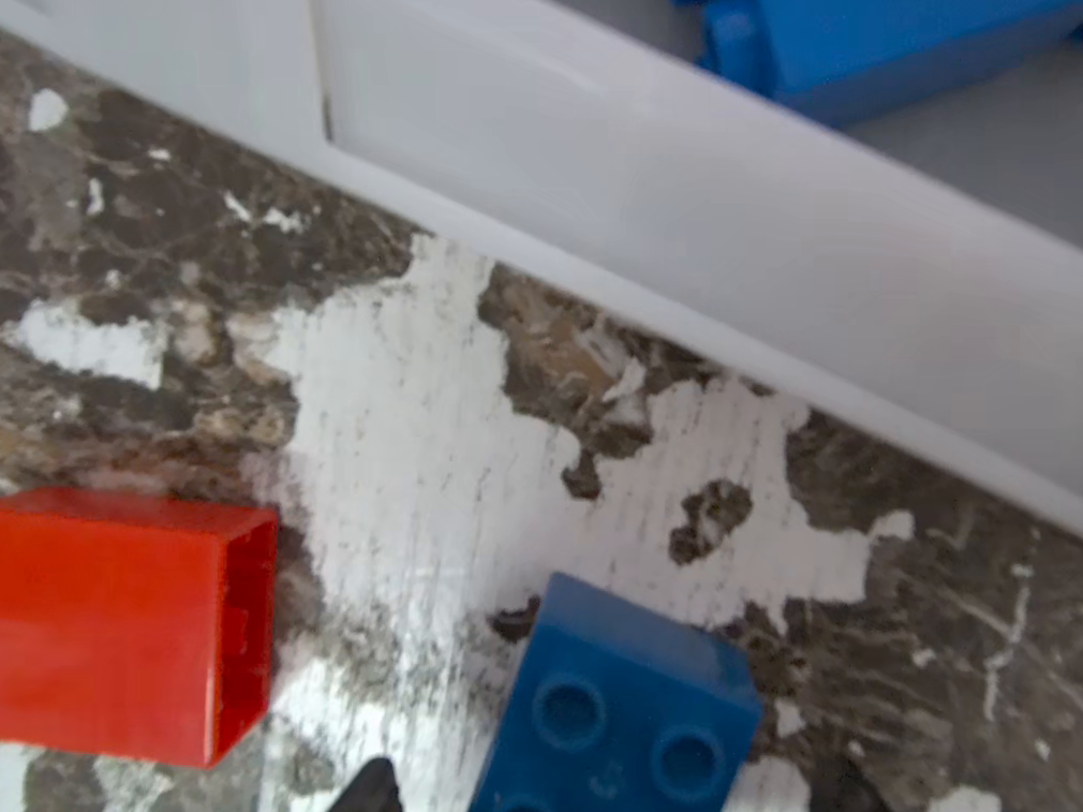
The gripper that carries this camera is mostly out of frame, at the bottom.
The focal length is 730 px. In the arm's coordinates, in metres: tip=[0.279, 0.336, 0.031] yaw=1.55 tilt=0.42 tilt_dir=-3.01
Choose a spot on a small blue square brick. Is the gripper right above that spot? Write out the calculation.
Small blue square brick: pixel (614, 751)
Spot straight below the gripper: (596, 796)
Gap right in the image ≈ 0.003 m
Gap up in the image ≈ 0.005 m
Image right, in the arm's axes = (cos(yaw), sin(yaw)) = (cos(1.55), sin(1.55)) = (0.021, 1.000)
Image up, in the arm's axes = (-sin(yaw), cos(yaw)) = (-1.000, 0.021)
Move = gap right * image right + gap up * image up = 0.003 * (0.021, 1.000) + 0.005 * (-1.000, 0.021) = (-0.005, 0.003) m
Target = tip + move = (0.279, 0.336) + (-0.005, 0.003) = (0.274, 0.339) m
Length of the move = sqrt((-0.005)^2 + 0.003^2) = 0.006 m
Lined up (within 0.02 m)? 0.006 < 0.02, so yes
